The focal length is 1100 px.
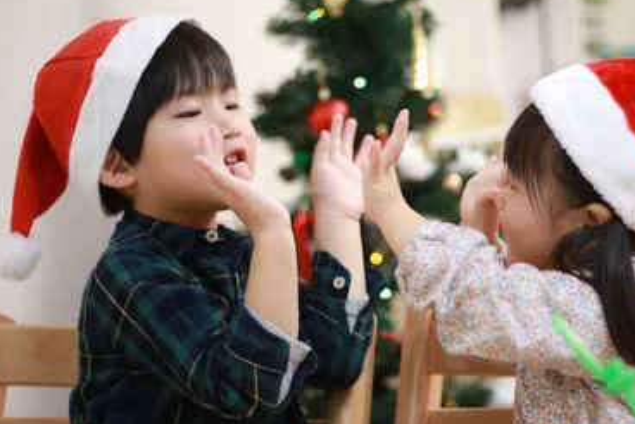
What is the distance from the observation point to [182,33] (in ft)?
4.29

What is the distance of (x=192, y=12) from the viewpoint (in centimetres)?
237

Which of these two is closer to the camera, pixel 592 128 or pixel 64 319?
pixel 592 128

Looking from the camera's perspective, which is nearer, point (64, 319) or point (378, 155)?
point (378, 155)

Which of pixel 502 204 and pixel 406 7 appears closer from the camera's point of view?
pixel 502 204

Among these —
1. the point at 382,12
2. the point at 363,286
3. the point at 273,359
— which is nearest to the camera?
the point at 273,359

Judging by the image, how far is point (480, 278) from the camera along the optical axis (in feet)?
3.39

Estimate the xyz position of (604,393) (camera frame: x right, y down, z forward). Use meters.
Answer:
(0.28, 0.18, 1.08)

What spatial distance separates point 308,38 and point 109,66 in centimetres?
89

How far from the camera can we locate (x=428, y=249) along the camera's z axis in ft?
3.46

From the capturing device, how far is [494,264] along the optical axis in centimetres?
105

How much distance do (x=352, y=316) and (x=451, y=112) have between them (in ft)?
7.37

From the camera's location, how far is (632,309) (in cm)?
101

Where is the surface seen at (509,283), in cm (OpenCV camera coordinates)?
(18, 7, 103)

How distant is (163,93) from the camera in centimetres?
127

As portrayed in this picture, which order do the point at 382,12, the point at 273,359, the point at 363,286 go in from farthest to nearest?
the point at 382,12
the point at 363,286
the point at 273,359

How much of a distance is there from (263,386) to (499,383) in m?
1.89

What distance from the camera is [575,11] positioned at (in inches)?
164

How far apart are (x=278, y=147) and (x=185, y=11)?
1.48 feet

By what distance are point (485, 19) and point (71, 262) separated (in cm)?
187

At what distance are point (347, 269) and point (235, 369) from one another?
0.76ft

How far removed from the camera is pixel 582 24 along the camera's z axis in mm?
4294

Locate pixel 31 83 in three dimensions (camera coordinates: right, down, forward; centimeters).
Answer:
(-49, -22, 192)
